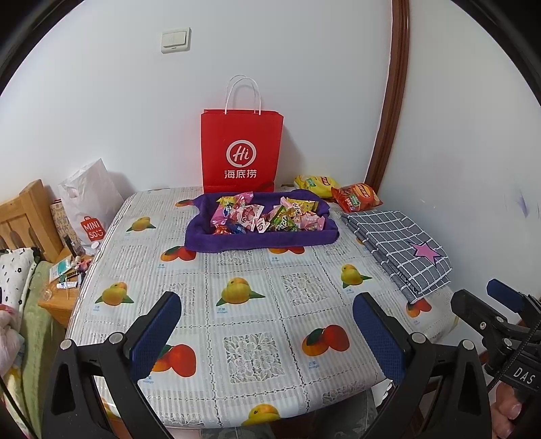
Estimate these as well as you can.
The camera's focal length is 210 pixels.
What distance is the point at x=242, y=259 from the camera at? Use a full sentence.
Measured from the camera, the point at x=242, y=259 is 439 mm away.
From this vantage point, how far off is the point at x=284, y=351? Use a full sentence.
From the viewpoint of this photo, the point at x=284, y=351 is 279 mm away.
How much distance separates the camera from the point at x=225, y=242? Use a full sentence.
The camera's distance to the point at x=225, y=242 comes out to 443 mm.
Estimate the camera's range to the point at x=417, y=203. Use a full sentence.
Looking through the camera, the point at x=417, y=203 is about 620 mm away.
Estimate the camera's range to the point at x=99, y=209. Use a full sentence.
Seen from the camera, the point at x=99, y=209 lies at a depth of 505 mm.
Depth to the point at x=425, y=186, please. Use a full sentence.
The point at x=425, y=186 lies at roughly 571 mm from the camera.
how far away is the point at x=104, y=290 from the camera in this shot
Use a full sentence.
Along the camera's viewing axis, the point at x=104, y=290 is 312 mm out.
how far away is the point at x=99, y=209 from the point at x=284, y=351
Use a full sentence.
The actual distance between the point at x=284, y=351 and the point at x=99, y=209 is close to 664 mm.
